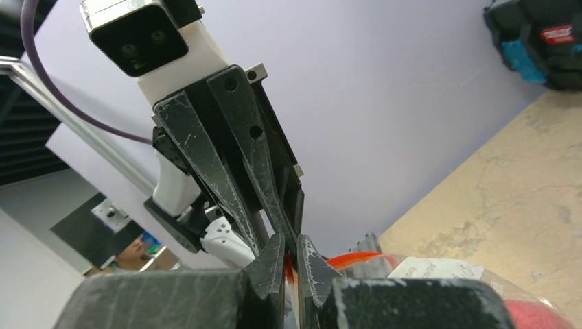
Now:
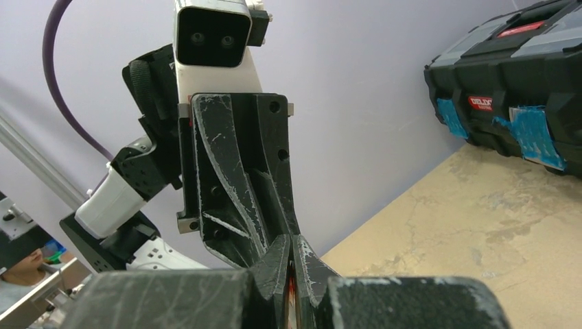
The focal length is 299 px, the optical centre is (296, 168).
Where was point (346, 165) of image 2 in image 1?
[402, 133]
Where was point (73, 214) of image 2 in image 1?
[151, 198]
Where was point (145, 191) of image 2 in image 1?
moved
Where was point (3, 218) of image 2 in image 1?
[107, 216]
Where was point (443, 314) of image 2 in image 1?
on the gripper
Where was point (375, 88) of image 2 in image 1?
[427, 44]
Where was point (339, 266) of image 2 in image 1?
[404, 239]
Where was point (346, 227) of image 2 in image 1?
[410, 198]
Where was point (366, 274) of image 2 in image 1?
[433, 244]
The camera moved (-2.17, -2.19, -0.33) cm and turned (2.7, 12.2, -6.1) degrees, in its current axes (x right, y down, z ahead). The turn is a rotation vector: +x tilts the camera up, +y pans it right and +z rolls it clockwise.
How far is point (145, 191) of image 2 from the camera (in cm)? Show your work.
Match in image 1: it moved, so can't triangulate
Estimated depth: about 35.2 cm
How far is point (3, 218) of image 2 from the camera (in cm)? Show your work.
Match in image 1: (107, 216)
Lens distortion: small
Without the rotation = (107, 216) rotated by (-2.7, -12.2, 6.1) degrees = (-6, 213)
Shift in x = -6 - 3 = -9 px, too small to triangulate
Estimated depth: about 89.5 cm
